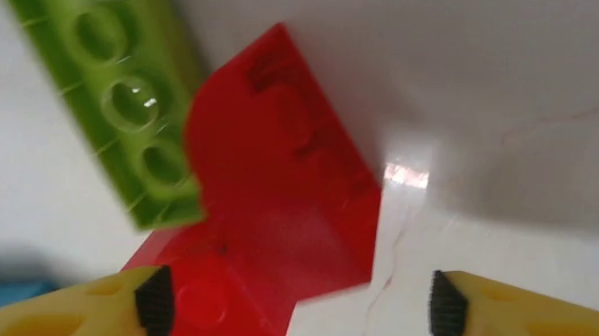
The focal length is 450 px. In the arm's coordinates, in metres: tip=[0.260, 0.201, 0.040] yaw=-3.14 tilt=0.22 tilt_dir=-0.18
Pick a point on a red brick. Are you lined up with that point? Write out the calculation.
Red brick: at (275, 232)
Spot straight below the gripper: (302, 289)
Gap right in the image ≈ -0.005 m
Gap up in the image ≈ 0.018 m
Image right, in the arm's axes = (cos(yaw), sin(yaw)) = (cos(-3.14), sin(-3.14)) = (-1.000, -0.002)
Image up, in the arm's axes = (-sin(yaw), cos(yaw)) = (0.002, -1.000)
Move = gap right × image right + gap up × image up = -0.005 × (-1.000, -0.002) + 0.018 × (0.002, -1.000) = (0.005, -0.018) m
New position = tip + move = (0.260, 0.201) + (0.005, -0.018) = (0.265, 0.183) m
Distance to move = √(0.005² + (-0.018)²) = 0.019 m
Lined up (within 0.02 m)? 0.019 < 0.02, so yes
